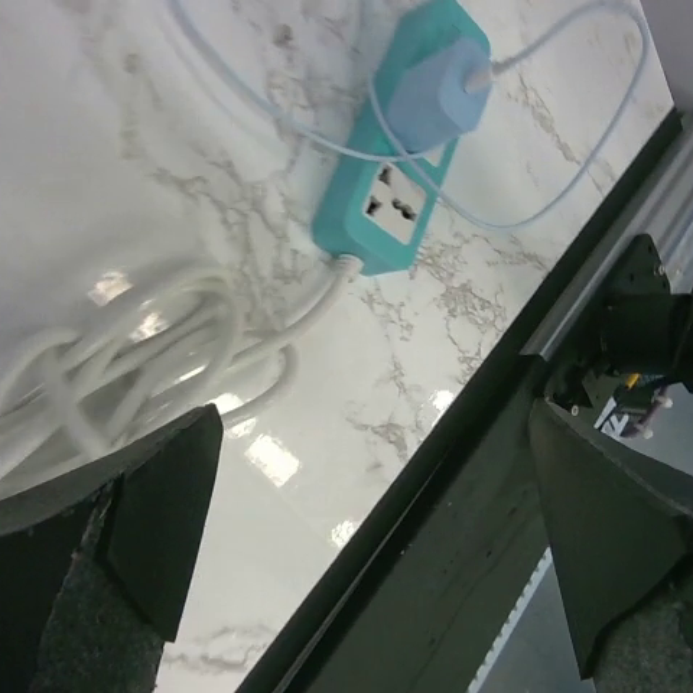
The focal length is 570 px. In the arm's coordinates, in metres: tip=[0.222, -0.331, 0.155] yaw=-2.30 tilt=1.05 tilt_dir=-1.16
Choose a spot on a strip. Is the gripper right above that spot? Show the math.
Strip: pixel (393, 163)
Going straight down, the gripper lands at: (199, 396)
Gap right in the image ≈ 0.091 m
Gap up in the image ≈ 0.119 m
Image right, in the arm's axes = (cos(yaw), sin(yaw)) = (cos(-2.30), sin(-2.30)) = (-0.666, -0.746)
Image up, in the arm's axes = (-sin(yaw), cos(yaw)) = (0.746, -0.666)
Move = gap right * image right + gap up * image up = 0.091 * (-0.666, -0.746) + 0.119 * (0.746, -0.666) = (0.028, -0.147) m
Goal = tip + move = (0.222, -0.331) + (0.028, -0.147) = (0.250, -0.478) m
Distance to move = sqrt(0.028^2 + (-0.147)^2) = 0.150 m
Lined up (within 0.02 m)? 0.150 >= 0.02, so no
